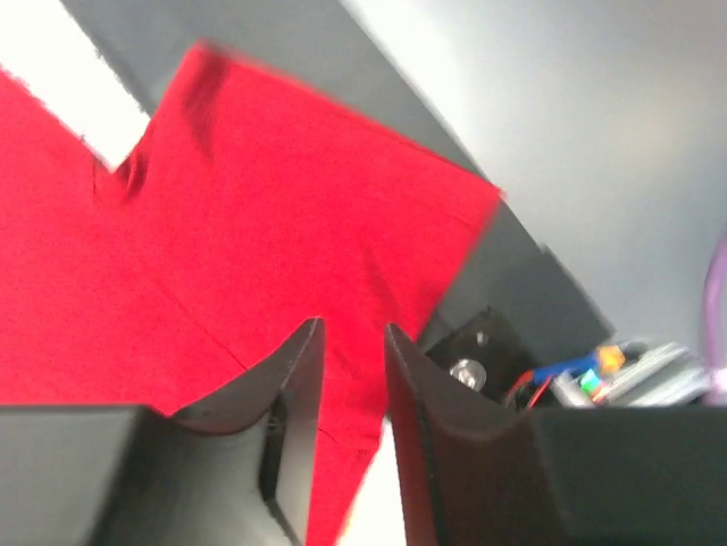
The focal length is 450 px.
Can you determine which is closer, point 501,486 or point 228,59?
point 501,486

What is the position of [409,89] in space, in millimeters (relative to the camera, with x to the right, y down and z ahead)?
(28, -97, 229)

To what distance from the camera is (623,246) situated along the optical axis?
23.8cm

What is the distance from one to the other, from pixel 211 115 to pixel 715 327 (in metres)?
0.297

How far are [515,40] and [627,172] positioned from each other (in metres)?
0.090

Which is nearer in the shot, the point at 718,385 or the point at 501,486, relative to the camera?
the point at 501,486

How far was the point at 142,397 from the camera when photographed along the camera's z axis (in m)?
0.267

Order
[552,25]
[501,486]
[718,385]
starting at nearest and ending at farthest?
[501,486], [552,25], [718,385]

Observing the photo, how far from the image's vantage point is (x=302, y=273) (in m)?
0.249

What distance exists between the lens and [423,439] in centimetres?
6.3

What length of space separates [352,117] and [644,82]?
14.9 cm

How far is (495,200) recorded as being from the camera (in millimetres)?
237

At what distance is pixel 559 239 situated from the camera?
0.783 ft

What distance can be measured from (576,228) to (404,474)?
0.196 m

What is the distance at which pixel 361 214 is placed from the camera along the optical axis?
24.2 cm

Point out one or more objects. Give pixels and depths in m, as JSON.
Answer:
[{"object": "shirt", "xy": [250, 205], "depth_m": 0.244}]

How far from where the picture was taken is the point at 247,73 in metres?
0.232

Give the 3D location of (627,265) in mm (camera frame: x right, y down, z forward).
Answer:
(149, -6, 240)
